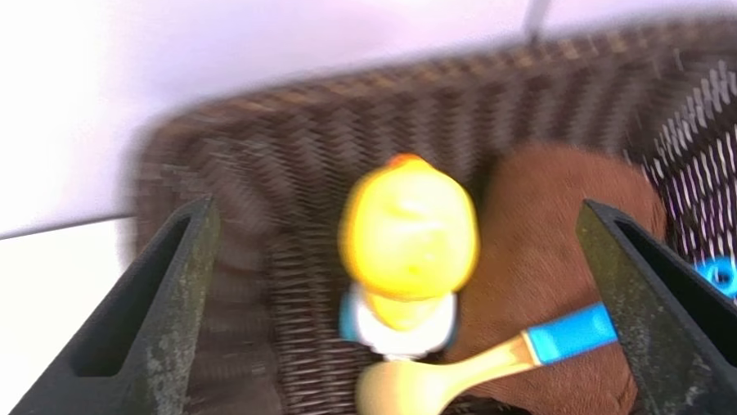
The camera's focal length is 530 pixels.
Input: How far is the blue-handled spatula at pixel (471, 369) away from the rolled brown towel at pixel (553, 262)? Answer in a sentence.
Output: I'd say 6.0 centimeters.
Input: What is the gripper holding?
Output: The gripper isn't holding anything, as its fingers are open.
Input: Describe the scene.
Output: A dark woven basket holds a yellow toy with a white and blue lower part, a wooden utensil with a blue handle, and a brown item. Part of something bright blue shows at the right edge. Two dark gripper fingers reach in from the sides, and the surface outside the basket is pale.
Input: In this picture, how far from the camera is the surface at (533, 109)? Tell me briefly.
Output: Around 26.2 centimeters.
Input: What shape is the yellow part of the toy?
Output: It is rounded, roughly like a ball.
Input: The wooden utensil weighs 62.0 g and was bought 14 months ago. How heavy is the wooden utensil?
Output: 62.0 g
